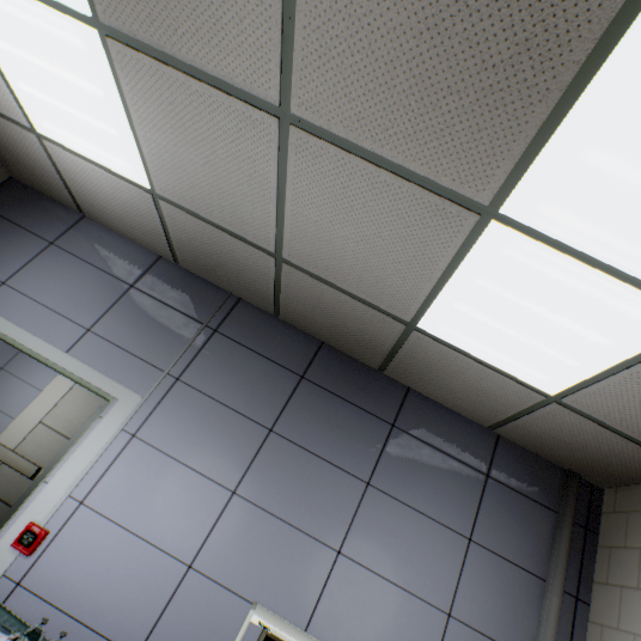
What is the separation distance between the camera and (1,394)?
19.0ft

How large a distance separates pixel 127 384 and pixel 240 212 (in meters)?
1.55

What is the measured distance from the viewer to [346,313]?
108 inches

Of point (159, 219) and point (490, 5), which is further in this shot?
point (159, 219)

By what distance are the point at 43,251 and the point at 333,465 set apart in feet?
9.79

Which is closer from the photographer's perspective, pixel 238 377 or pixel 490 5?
pixel 490 5

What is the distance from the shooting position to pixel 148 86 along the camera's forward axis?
6.67 feet

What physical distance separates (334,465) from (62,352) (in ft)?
7.20

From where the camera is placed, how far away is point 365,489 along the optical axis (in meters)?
2.70

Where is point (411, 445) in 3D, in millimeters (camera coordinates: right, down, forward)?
(714, 975, 2898)

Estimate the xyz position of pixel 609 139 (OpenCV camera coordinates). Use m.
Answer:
(0.93, -0.58, 1.23)

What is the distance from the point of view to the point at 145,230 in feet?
10.7

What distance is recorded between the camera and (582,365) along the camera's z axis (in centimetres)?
201

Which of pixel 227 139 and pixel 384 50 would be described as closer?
pixel 384 50

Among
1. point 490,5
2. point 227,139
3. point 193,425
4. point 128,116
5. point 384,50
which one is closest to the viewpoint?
point 490,5

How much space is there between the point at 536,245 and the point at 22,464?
6617 millimetres

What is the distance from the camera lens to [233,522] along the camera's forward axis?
8.23 ft

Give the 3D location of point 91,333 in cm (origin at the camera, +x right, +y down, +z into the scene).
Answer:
(-177, 11, 305)

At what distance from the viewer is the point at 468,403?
2890 mm

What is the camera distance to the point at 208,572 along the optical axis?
2.36 meters

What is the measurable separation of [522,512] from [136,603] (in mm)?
2662

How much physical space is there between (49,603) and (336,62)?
315 cm

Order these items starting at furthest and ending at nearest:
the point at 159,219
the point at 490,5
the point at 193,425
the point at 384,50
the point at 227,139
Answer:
the point at 159,219 > the point at 193,425 > the point at 227,139 > the point at 384,50 > the point at 490,5
